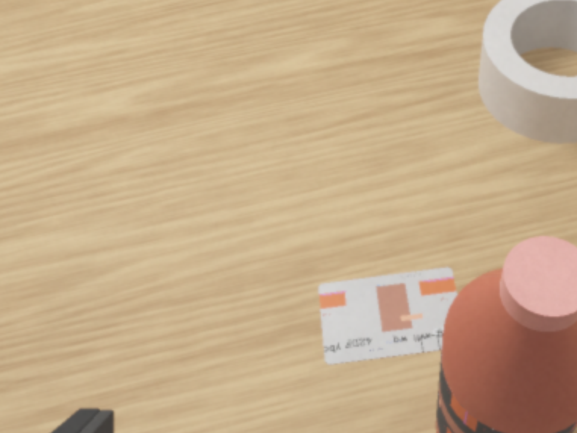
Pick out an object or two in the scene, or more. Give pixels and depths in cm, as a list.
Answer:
- card (385, 315): 43.5 cm
- bottle (520, 365): 25.0 cm

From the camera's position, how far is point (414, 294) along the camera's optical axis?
1.440ft

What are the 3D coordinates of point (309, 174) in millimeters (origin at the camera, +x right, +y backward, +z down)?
(15, -501, -30)

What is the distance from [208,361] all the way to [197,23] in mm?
301

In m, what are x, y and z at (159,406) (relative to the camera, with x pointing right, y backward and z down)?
(-0.075, -0.428, 0.112)

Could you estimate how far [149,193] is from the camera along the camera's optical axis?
1.685 ft

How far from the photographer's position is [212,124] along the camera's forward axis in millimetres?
539

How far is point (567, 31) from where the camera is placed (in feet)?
1.68

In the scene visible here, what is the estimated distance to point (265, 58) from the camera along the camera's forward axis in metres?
0.57

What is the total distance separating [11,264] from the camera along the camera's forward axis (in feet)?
1.64

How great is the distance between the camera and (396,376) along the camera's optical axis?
41.4 centimetres

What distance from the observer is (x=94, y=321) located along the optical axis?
46.5cm
